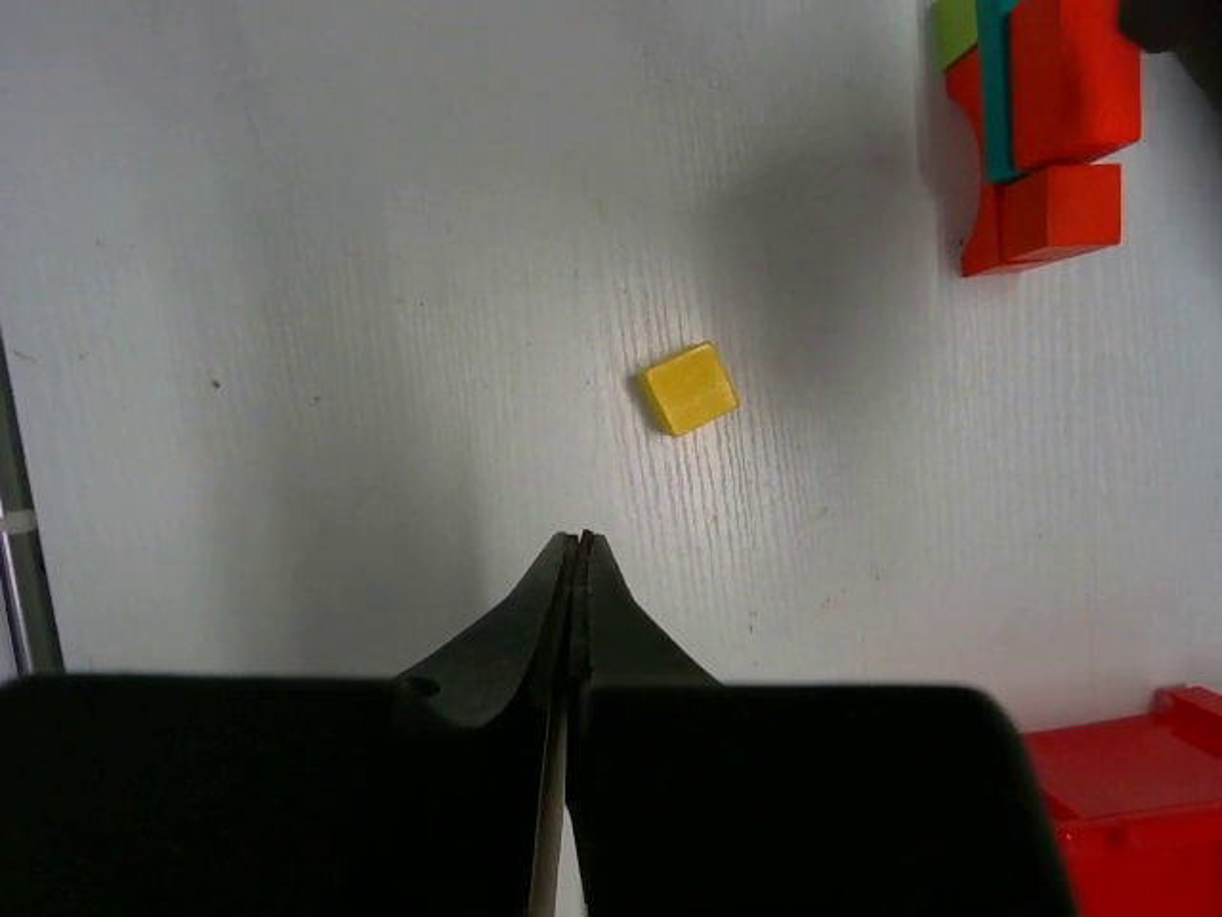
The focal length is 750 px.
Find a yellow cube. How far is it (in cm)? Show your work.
Location: (690, 390)
Edge pixels: (653, 408), (725, 372)
Size in the image = sqrt((725 - 653)^2 + (408 - 372)^2) = 80 px
Physical size ≈ 2.7 cm
Distance from the camera = focal length * physical size / size in the image = 750 * 2.7 / 80 = 25.3 cm
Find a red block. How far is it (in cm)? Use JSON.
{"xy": [1075, 71], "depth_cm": 21.6}
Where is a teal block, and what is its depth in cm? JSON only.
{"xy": [990, 65], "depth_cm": 24.2}
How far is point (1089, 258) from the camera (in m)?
0.28
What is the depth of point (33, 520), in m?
0.26
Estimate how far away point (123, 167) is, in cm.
24.9
